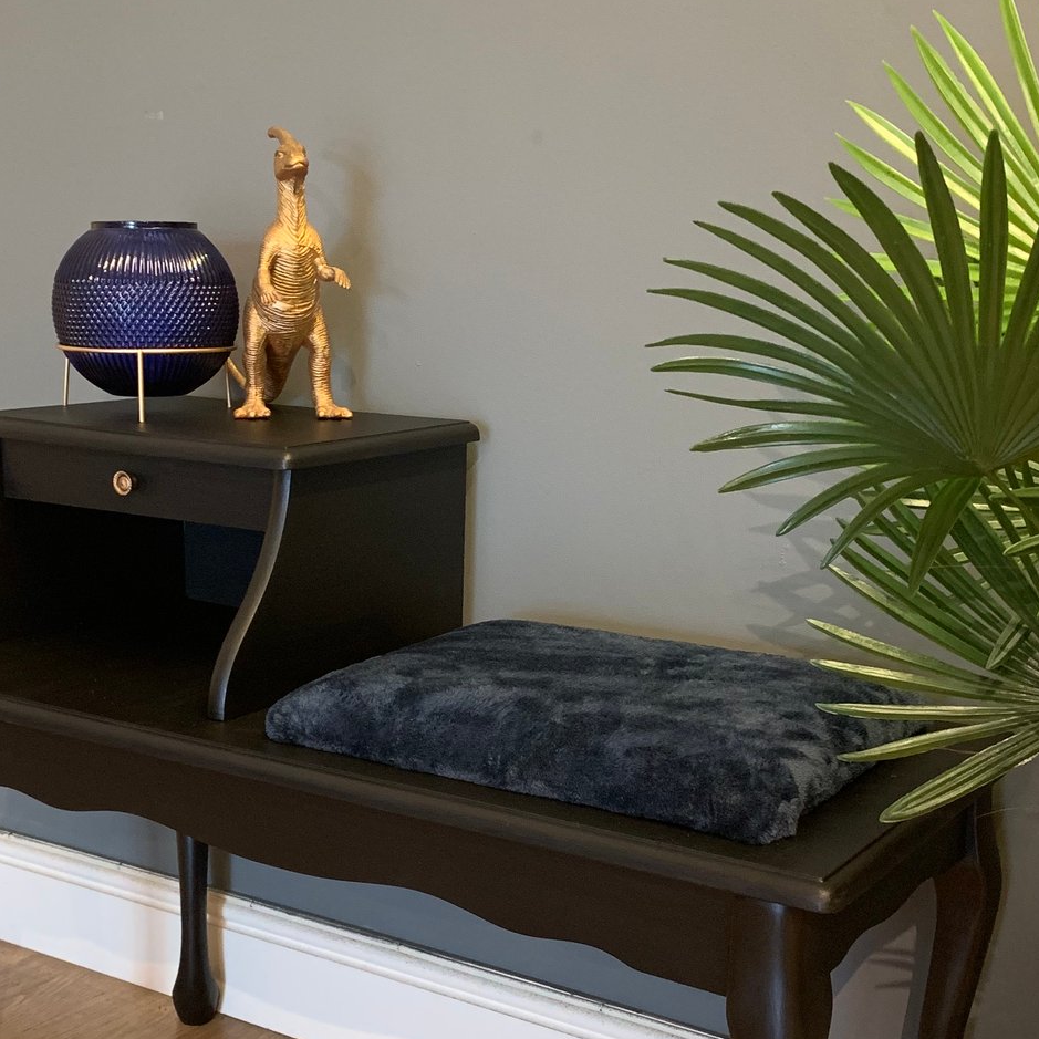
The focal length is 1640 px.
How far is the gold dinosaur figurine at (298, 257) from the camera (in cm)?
175.8
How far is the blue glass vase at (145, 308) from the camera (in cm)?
179.6
